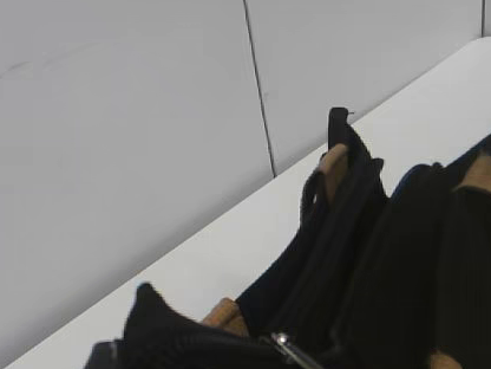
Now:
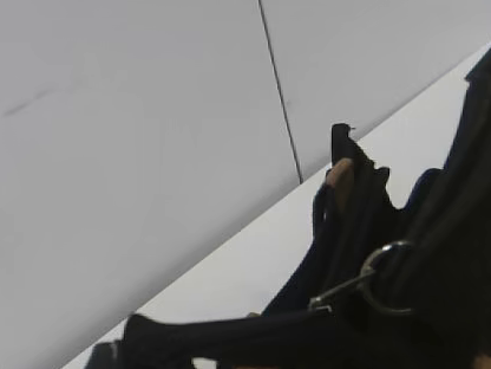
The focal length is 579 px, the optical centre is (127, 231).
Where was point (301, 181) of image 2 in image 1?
[275, 175]
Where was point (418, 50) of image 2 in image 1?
[396, 50]
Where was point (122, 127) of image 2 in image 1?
[96, 109]
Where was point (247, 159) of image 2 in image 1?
[222, 150]
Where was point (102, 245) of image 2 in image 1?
[70, 231]
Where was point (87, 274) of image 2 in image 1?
[54, 260]
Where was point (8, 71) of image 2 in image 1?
out of view
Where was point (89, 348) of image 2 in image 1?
[52, 336]
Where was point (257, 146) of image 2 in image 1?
[233, 137]
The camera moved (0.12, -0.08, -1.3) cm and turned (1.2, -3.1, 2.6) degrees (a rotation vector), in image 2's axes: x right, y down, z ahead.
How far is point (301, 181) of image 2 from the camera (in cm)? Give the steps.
In image 1: (275, 175)
Lens distortion: small
Corrected for the turn = (275, 175) rotated by (-1.2, 3.1, -2.6) degrees = (306, 179)
Disparity in x = 306 - 301 = 5 px, too small to triangulate
Depth by eye ≈ 58.7 cm
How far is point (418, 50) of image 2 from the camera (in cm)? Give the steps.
In image 1: (396, 50)
Lens distortion: small
Corrected for the turn = (396, 50) rotated by (-1.2, 3.1, -2.6) degrees = (425, 46)
Disparity in x = 425 - 418 = 7 px, too small to triangulate
Depth by eye ≈ 62.2 cm
